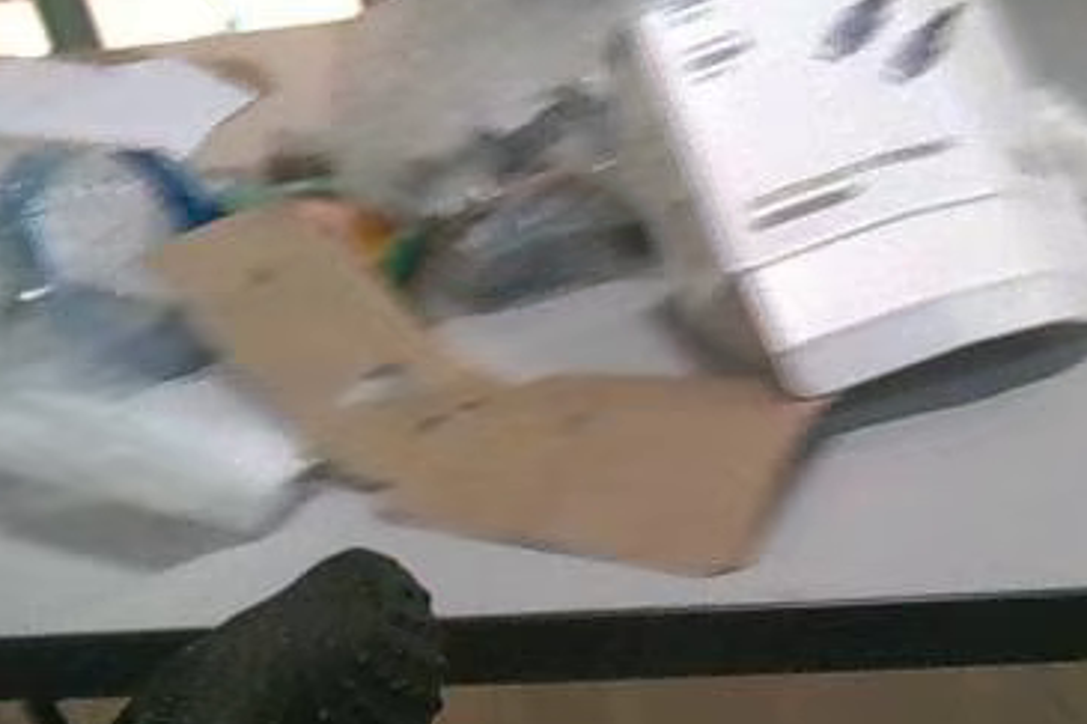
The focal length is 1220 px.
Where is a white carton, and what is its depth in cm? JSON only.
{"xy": [841, 177], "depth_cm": 26.1}
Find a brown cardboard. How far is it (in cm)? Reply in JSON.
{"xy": [635, 469], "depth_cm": 24.5}
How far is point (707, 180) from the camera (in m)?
0.261
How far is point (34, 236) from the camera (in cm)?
28.7
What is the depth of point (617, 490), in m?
0.241
